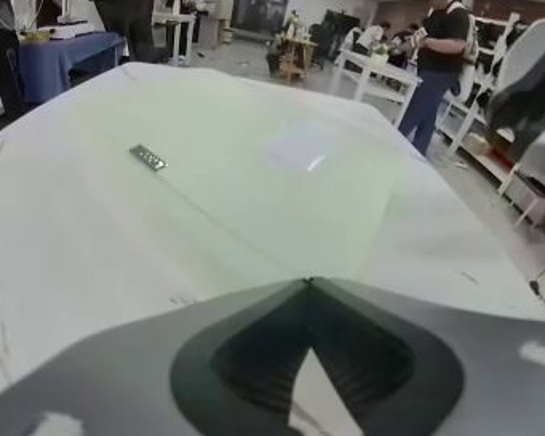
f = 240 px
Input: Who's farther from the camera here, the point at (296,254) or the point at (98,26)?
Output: the point at (98,26)
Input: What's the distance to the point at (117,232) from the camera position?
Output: 187mm
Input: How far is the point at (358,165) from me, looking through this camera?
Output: 332mm
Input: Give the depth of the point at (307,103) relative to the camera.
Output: 513mm
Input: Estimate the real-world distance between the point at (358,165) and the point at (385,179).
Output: 45mm
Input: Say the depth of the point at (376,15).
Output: 4230mm
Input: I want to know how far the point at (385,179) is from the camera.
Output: 321mm
